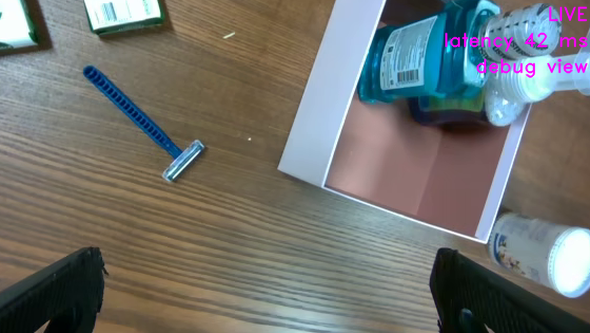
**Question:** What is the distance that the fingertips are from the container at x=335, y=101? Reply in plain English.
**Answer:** 20.4 cm away.

